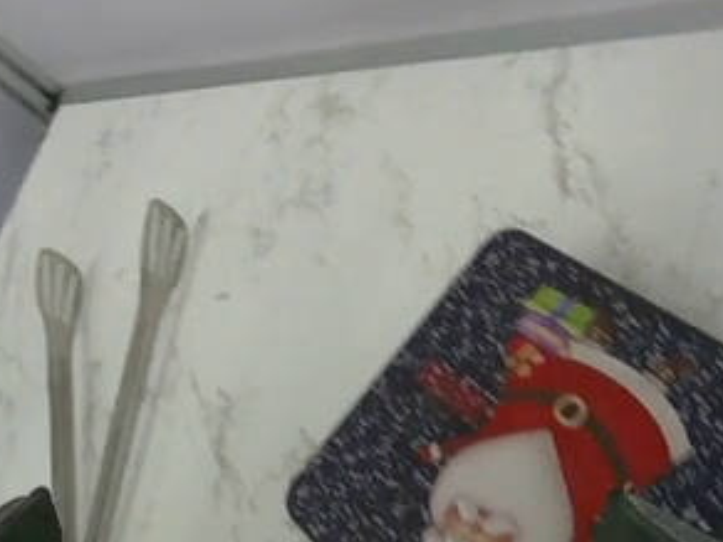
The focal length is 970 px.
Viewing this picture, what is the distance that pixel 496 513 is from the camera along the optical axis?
14.69 inches

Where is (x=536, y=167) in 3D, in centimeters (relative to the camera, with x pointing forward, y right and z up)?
(53.9, 9.4, 5.5)

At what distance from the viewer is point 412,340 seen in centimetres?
44.1

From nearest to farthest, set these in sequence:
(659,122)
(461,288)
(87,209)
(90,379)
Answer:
(461,288) → (659,122) → (90,379) → (87,209)

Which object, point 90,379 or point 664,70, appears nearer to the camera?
point 664,70

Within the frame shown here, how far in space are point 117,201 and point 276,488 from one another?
31.1 cm

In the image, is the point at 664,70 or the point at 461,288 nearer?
the point at 461,288

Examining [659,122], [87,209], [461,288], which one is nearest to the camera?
[461,288]

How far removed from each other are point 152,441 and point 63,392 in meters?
0.085

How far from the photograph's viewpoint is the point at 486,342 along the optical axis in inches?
16.44

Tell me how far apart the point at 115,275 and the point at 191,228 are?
7.2 centimetres

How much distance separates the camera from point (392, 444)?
41.5 cm

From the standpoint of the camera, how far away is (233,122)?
2.333ft

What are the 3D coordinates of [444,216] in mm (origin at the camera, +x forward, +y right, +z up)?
(556, 47, 29)

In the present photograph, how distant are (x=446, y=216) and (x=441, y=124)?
0.222 ft

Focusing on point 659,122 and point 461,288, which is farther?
point 659,122

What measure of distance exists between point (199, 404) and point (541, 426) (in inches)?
10.52

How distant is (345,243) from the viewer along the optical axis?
589 mm

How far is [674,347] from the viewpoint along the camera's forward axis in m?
0.375

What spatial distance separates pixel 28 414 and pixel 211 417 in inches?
7.00

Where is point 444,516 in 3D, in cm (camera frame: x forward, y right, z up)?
(38.4, 3.4, -9.9)

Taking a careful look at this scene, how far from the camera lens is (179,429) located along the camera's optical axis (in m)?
0.586

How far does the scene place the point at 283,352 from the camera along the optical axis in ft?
1.875
